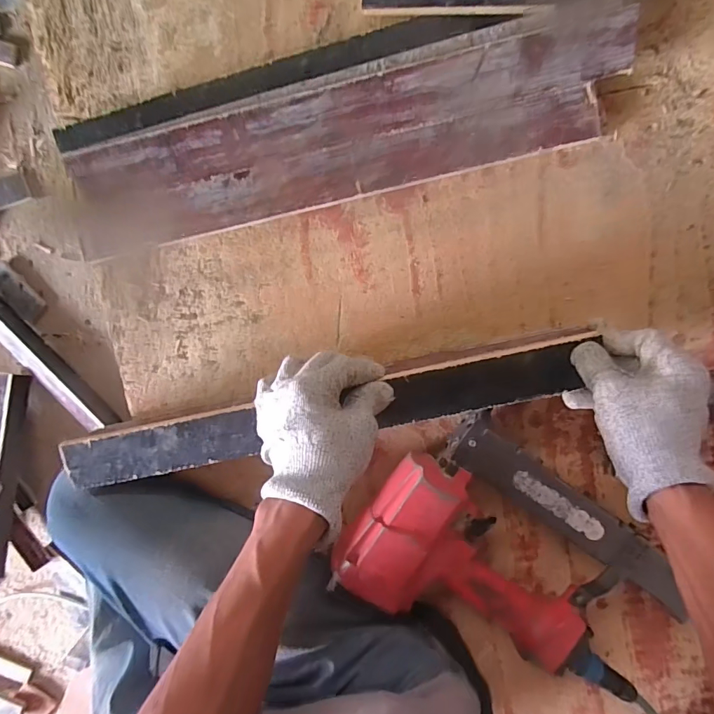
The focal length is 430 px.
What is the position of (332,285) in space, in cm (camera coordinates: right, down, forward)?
(-2.5, -7.2, 43.8)

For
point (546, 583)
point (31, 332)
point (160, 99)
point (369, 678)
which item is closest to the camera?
point (369, 678)

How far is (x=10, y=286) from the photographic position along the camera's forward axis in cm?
112.0

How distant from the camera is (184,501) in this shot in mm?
441

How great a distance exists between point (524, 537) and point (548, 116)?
424 millimetres

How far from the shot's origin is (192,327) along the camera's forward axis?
45.6 cm

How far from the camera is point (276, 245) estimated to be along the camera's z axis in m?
0.435

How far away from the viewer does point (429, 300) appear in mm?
435

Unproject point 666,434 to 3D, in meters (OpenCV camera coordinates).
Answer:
(0.213, 0.053, 0.295)

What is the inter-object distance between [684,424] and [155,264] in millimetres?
482

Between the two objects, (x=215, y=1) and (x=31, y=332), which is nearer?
(x=215, y=1)

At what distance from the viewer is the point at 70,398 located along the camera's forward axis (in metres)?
1.125

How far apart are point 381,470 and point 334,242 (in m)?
0.243

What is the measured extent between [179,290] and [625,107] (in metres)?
0.471

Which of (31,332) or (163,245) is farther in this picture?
(31,332)

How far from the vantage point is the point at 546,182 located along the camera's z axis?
40.9 centimetres

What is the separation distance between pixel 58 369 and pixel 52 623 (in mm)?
780

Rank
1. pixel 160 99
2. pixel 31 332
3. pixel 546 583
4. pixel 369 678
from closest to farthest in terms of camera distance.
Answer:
pixel 369 678 → pixel 160 99 → pixel 546 583 → pixel 31 332

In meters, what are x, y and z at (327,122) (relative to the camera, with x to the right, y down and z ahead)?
(-0.026, -0.209, 0.382)

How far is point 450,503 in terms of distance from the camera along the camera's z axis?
396 millimetres

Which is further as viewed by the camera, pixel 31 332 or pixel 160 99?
pixel 31 332

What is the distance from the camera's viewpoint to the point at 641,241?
412 mm

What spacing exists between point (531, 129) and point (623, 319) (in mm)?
206
